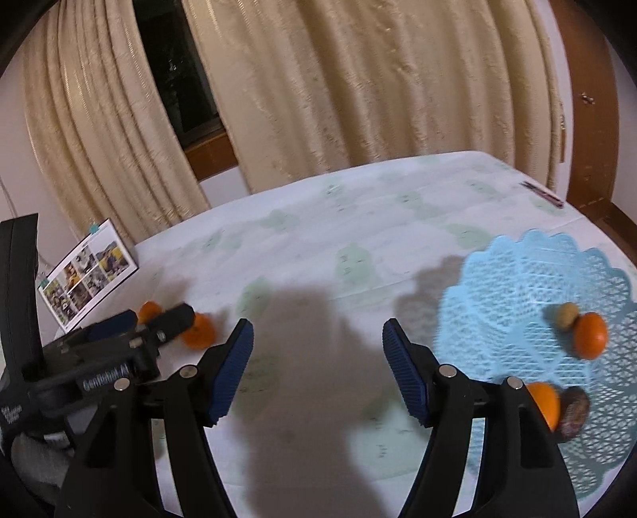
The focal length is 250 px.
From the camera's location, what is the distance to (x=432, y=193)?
1.145 feet

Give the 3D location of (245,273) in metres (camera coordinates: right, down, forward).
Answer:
(-0.095, 0.016, 0.323)

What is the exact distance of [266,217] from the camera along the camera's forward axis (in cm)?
43.7

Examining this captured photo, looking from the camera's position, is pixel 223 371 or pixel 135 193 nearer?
pixel 223 371

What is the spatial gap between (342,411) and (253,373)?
0.089 m

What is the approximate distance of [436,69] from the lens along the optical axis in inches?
20.04

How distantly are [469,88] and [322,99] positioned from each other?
1.486 feet

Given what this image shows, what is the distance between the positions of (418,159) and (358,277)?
13.16 inches

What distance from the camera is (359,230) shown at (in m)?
0.326

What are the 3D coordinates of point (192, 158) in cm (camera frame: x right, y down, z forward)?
(-39.6, -33.0, 66.6)

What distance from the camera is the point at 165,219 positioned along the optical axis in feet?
2.104

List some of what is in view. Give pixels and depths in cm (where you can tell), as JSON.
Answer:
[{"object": "pale blue lattice basket", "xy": [518, 279], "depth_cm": 15.8}, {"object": "dark brown fruit", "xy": [573, 413]}, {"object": "orange", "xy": [591, 334]}, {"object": "small tan fruit", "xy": [566, 315]}]

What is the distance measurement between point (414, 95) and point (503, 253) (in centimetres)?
54.8

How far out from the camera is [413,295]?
0.218 metres

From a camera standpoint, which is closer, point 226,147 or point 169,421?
point 169,421

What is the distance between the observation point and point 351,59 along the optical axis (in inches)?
16.84

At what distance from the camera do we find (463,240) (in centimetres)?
25.3
